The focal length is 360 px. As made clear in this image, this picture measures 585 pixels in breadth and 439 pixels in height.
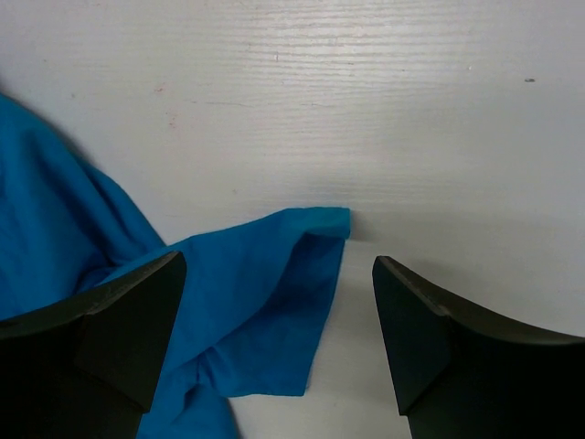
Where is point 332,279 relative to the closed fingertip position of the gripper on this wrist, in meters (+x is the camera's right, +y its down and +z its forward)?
(0.030, 0.016, 0.067)

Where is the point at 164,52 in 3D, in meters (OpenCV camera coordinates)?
(-0.078, -0.104, 0.215)

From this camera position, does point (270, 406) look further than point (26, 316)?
Yes

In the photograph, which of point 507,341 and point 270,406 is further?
point 270,406

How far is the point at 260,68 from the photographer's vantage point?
20.3 centimetres

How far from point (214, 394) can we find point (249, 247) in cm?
11.4

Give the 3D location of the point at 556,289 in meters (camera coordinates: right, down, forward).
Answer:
(0.140, 0.034, 0.187)

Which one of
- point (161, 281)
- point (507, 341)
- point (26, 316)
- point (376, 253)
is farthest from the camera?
point (376, 253)

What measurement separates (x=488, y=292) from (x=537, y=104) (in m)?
0.099

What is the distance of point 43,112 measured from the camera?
24.5 cm

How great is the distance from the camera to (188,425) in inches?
10.30

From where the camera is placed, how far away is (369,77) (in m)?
0.189

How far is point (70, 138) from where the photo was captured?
24.5 cm

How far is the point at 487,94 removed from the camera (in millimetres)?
177

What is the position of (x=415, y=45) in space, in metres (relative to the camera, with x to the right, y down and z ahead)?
(0.062, -0.091, 0.181)

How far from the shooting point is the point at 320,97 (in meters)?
0.198

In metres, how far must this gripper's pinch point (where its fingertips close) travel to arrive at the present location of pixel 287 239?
0.062

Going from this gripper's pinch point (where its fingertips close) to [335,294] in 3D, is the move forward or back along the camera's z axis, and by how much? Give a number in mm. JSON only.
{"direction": "forward", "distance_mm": 71}

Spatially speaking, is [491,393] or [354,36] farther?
[354,36]

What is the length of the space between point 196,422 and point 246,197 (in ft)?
0.561

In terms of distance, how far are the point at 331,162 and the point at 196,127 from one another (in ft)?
0.284

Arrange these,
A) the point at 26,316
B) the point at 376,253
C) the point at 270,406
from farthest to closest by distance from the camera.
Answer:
the point at 270,406
the point at 376,253
the point at 26,316

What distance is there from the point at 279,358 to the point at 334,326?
0.043 m

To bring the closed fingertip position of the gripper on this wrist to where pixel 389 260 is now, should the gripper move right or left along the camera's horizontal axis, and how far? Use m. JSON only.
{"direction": "right", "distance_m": 0.044}

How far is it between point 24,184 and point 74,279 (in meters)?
0.067

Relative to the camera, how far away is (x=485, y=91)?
177 millimetres

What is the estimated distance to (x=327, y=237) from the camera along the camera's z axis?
20.9cm
